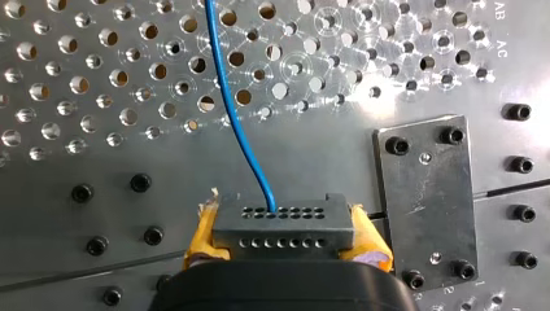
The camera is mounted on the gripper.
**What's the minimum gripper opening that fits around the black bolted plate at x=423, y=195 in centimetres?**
roughly 5.2cm

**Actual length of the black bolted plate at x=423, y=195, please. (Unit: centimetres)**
roughly 9.9cm

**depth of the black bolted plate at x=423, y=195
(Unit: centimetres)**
roughly 22.1cm

